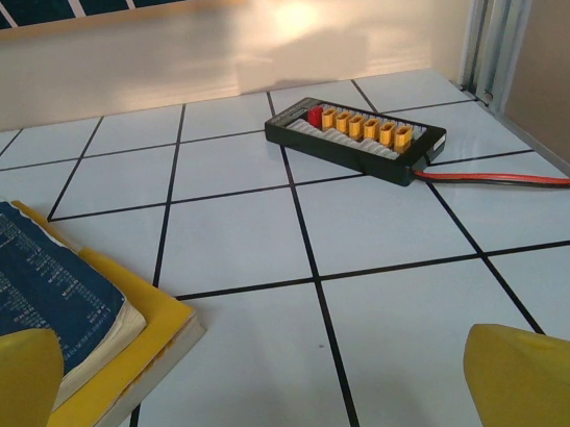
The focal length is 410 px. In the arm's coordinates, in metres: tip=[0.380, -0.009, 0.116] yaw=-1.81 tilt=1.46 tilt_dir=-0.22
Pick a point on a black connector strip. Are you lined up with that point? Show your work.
Black connector strip: pixel (355, 137)
Going straight down, the gripper lands: below the picture
Offset right in the picture: about 0.076 m
Offset up in the picture: about 0.258 m
Picture right, in the arm's axes = (cos(yaw), sin(yaw)) = (cos(-1.81), sin(-1.81)) = (-0.237, -0.972)
Picture up, in the arm's axes = (-sin(yaw), cos(yaw)) = (0.972, -0.237)
Move = offset right * picture right + offset up * picture up = 0.076 * (-0.237, -0.972) + 0.258 * (0.972, -0.237) = (0.233, -0.135) m
Goal = tip + move = (0.380, -0.009) + (0.233, -0.135) = (0.613, -0.144) m
Length of the move = sqrt(0.233^2 + (-0.135)^2) = 0.269 m
Lined up (within 0.02 m)? 0.269 >= 0.02, so no
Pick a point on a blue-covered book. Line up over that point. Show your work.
Blue-covered book: pixel (11, 297)
Going straight down, the gripper lands: below the picture
Offset right in the picture: about -0.149 m
Offset up in the picture: about 0.103 m
Picture right, in the arm's axes = (cos(yaw), sin(yaw)) = (cos(-1.81), sin(-1.81)) = (-0.237, -0.972)
Picture up, in the arm's axes = (-sin(yaw), cos(yaw)) = (0.972, -0.237)
Move = offset right * picture right + offset up * picture up = -0.149 * (-0.237, -0.972) + 0.103 * (0.972, -0.237) = (0.135, 0.120) m
Goal = tip + move = (0.380, -0.009) + (0.135, 0.120) = (0.515, 0.111) m
Length of the move = sqrt(0.135^2 + 0.120^2) = 0.181 m
Lined up before moving (within 0.02 m)? 0.181 >= 0.02, so no
